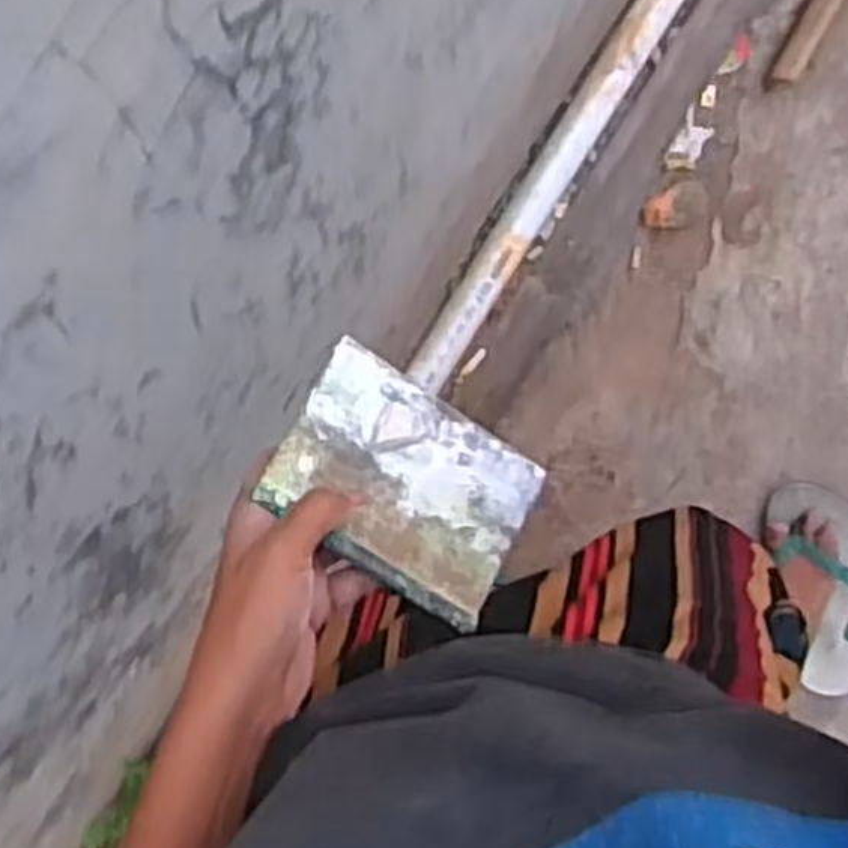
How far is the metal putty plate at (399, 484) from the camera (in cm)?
54.2
